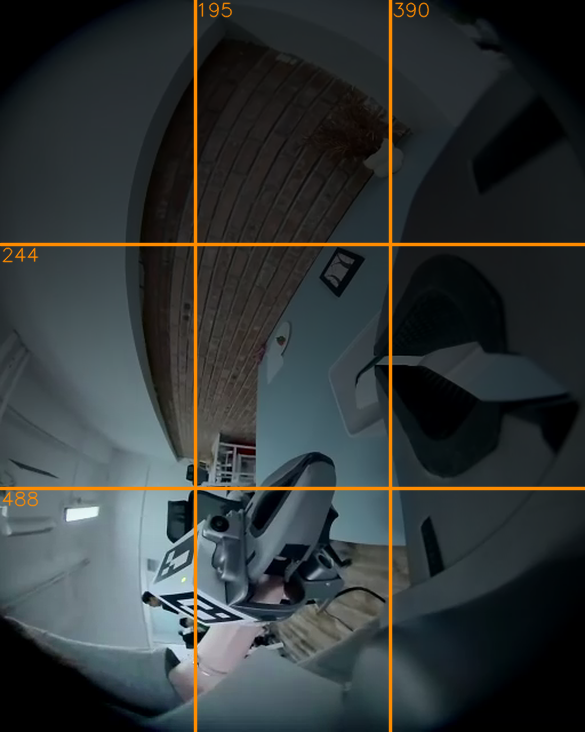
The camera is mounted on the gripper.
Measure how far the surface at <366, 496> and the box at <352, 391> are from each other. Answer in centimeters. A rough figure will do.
Approx. 17 centimeters
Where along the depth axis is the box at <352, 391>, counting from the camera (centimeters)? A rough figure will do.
Approx. 23 centimeters
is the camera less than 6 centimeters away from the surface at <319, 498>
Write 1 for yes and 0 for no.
0
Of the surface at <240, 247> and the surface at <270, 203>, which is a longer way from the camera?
The surface at <240, 247>
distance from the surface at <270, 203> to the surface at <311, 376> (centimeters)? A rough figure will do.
Approx. 59 centimeters
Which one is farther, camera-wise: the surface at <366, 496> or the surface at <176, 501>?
The surface at <176, 501>
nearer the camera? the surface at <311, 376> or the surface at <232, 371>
The surface at <311, 376>
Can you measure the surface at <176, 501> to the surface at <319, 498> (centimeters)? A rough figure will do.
Approx. 142 centimeters
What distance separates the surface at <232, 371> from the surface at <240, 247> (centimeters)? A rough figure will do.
Approx. 76 centimeters
